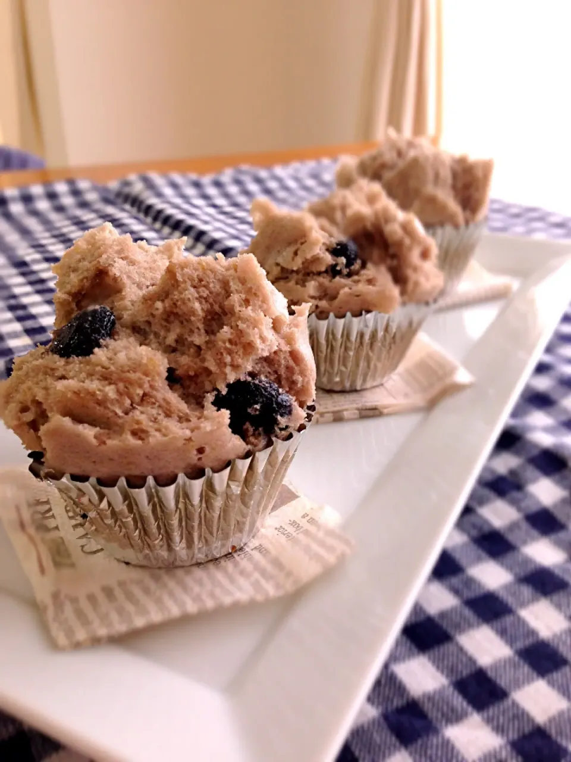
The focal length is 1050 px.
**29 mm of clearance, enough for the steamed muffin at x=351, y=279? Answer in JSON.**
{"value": false}

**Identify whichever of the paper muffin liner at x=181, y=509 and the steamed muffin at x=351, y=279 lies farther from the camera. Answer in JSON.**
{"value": "steamed muffin"}

